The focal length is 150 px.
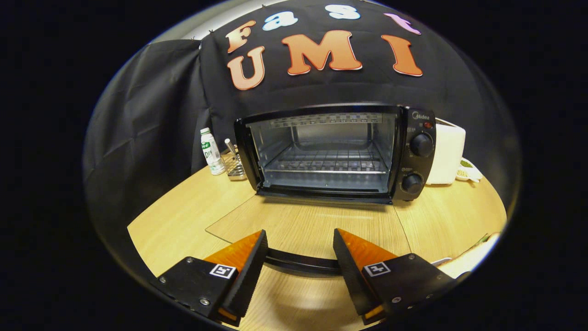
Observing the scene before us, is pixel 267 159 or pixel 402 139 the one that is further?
pixel 267 159

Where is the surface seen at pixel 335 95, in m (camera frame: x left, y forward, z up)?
(-0.155, 0.552, 0.370)

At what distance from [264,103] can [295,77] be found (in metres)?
0.218

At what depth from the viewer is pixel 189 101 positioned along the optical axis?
63.4 cm

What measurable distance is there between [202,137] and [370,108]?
0.486m

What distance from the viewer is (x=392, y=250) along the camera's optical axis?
0.156 meters

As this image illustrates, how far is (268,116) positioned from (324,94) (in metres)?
0.472

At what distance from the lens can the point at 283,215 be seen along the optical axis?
26.9cm

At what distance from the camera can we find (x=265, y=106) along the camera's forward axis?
0.682m

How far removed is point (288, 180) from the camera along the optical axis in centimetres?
32.0

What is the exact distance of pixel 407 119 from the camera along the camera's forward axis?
0.483 ft

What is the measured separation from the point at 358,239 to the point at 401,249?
12.2 cm

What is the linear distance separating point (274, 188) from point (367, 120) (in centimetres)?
22.2

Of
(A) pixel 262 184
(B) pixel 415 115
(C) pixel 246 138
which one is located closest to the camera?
(B) pixel 415 115

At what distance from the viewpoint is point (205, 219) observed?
0.968 feet

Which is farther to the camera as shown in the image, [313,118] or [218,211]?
[218,211]

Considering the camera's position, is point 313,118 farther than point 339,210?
No

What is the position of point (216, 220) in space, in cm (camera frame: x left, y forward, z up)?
(18.8, 28.7, -12.8)

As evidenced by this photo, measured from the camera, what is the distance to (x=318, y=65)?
0.490m

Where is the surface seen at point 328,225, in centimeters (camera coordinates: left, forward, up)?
(-4.8, 23.0, -10.2)

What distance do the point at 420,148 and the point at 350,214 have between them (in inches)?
6.65

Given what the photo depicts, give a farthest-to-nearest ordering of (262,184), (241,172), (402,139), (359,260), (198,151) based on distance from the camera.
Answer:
(198,151), (241,172), (262,184), (402,139), (359,260)

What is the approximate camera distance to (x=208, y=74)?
24.46 inches
